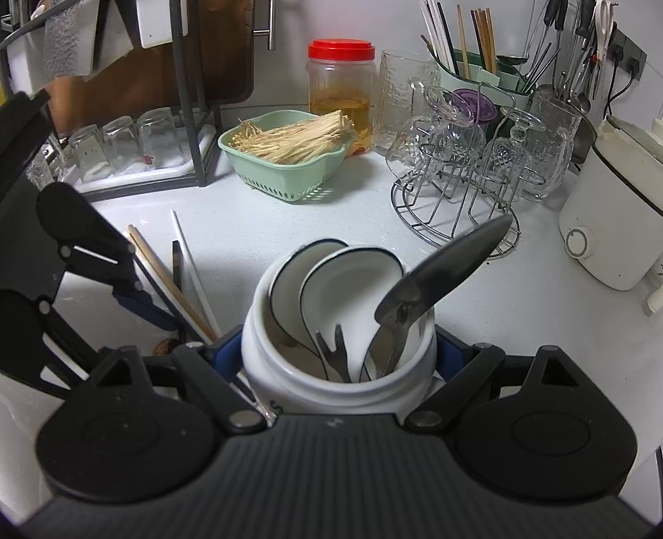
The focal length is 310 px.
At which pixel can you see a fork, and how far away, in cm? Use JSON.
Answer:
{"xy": [338, 360], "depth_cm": 10.3}

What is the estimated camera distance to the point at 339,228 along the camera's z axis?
12.60 inches

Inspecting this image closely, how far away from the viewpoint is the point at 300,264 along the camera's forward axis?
11.2 cm

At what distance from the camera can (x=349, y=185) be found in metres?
0.377

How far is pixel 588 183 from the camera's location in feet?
0.894

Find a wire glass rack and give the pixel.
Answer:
(460, 182)

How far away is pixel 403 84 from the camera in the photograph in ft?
1.141

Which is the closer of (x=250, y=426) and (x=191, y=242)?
(x=250, y=426)

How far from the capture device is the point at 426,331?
0.099 m

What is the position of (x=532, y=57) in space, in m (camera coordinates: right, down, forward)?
(0.335, -0.337, 0.360)

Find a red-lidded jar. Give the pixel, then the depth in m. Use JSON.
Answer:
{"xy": [340, 83], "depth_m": 0.353}

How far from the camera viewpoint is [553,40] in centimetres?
32.4

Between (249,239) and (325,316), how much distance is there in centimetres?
21.3

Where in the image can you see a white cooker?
(613, 216)

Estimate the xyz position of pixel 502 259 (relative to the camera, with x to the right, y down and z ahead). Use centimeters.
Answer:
(18.3, 0.4, 30.4)

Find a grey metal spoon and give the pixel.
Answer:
[448,270]

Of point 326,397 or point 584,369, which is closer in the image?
point 326,397

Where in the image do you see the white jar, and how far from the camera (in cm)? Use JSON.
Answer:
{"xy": [331, 385], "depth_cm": 8.3}

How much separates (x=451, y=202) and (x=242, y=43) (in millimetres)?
343

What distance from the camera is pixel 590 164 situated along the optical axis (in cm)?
26.9

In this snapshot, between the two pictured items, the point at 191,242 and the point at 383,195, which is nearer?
the point at 191,242

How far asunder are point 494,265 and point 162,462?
32.8 centimetres

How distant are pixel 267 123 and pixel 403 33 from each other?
25.6cm
